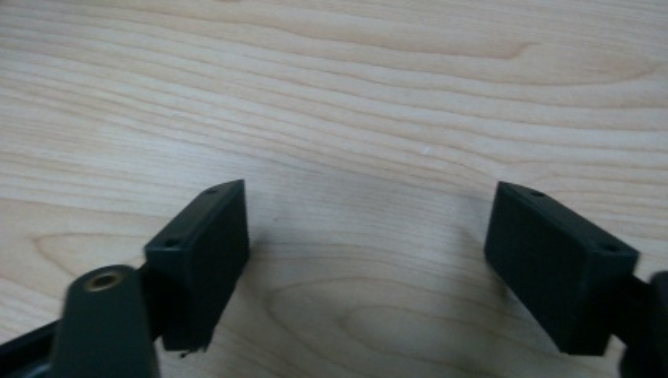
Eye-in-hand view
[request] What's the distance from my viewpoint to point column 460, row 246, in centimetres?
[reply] 10.5
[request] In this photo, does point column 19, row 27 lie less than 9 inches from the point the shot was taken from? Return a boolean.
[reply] true
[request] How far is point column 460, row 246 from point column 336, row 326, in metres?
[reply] 0.045
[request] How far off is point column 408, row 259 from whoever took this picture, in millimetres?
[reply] 104
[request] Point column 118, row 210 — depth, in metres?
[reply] 0.112
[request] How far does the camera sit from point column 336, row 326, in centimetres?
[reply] 9.5
